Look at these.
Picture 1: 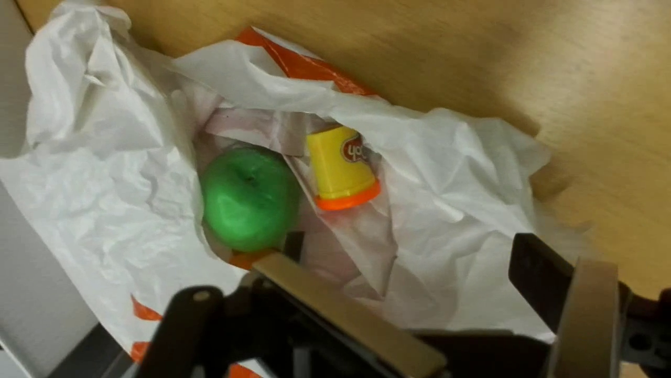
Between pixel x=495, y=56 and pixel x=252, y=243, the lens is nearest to pixel x=495, y=56.
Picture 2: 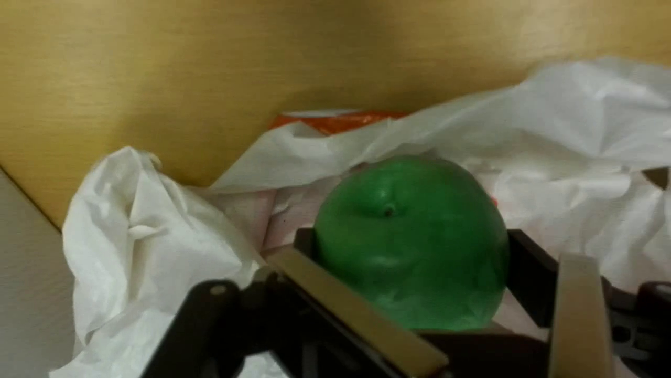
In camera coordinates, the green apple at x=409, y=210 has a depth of 14.0 centimeters.
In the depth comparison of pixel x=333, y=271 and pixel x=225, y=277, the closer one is pixel x=333, y=271.
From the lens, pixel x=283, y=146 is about 23.4 centimeters away.
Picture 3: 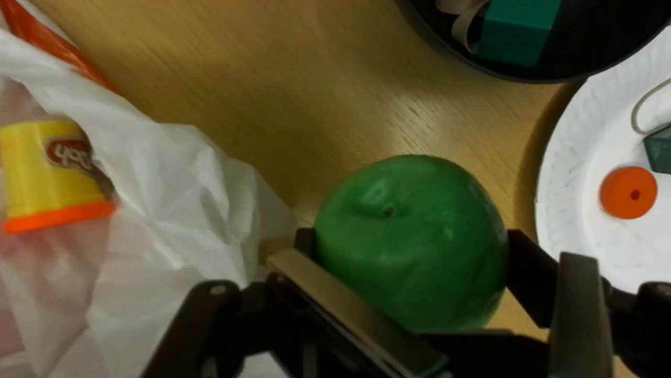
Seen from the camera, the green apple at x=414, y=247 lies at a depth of 12.5 centimeters.
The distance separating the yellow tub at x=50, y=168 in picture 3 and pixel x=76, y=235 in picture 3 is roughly 5.4 centimeters.
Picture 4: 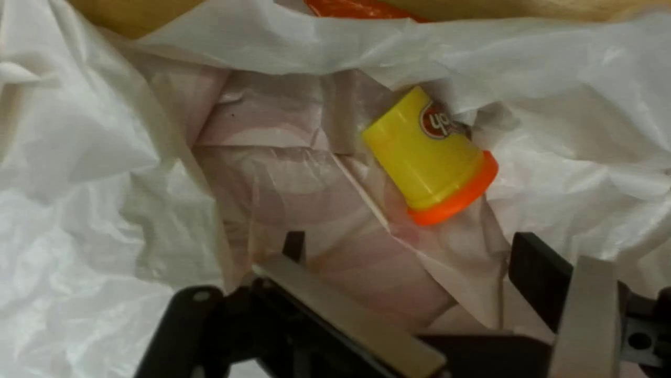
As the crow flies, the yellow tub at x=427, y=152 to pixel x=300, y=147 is 6.8 centimeters.
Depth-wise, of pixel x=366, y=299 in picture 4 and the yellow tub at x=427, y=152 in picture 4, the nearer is the yellow tub at x=427, y=152 in picture 4.
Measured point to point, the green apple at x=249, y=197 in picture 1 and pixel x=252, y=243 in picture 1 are 3.5 centimeters apart.
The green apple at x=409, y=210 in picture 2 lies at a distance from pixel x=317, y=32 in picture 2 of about 15.2 centimeters.
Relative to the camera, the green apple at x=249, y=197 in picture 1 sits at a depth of 27.8 centimeters.
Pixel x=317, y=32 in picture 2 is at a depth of 24.1 centimeters.
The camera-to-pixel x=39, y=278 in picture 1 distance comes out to 30.5 centimeters.
